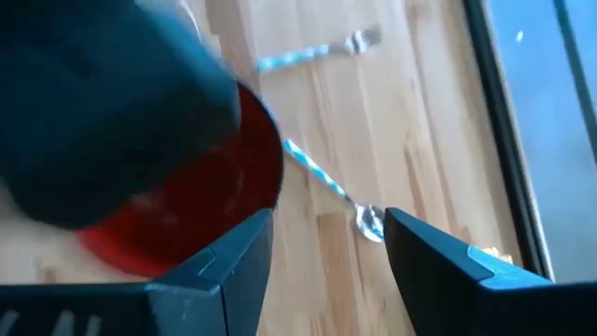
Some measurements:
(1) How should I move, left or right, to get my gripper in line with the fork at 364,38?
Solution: Right.
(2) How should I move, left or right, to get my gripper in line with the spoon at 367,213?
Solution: Right.
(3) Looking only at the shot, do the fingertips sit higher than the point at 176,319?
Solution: Yes.
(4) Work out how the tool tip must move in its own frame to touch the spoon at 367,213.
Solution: Right: 70 millimetres / down: 136 millimetres / forward: 250 millimetres.
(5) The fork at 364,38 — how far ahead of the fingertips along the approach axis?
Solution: 370 millimetres.
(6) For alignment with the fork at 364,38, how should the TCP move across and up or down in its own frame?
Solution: Right: 73 millimetres / up: 76 millimetres.
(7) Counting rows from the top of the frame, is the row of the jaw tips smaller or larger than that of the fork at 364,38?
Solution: Larger.
